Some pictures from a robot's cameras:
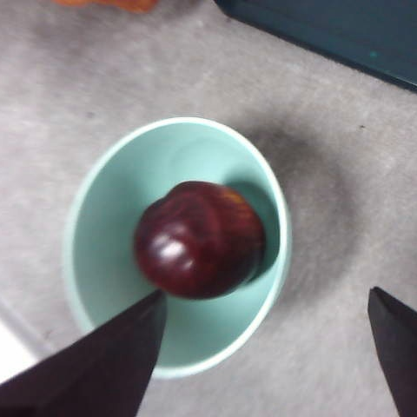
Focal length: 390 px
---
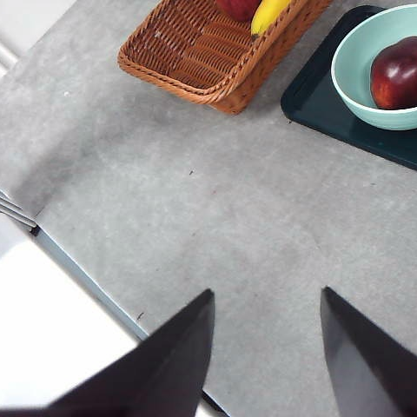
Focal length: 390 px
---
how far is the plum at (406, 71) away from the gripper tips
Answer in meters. The plum at (406, 71) is 0.272 m away.
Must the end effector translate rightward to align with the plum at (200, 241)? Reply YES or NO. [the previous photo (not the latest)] NO.
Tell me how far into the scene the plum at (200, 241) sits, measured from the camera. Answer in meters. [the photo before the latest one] 0.171 m.
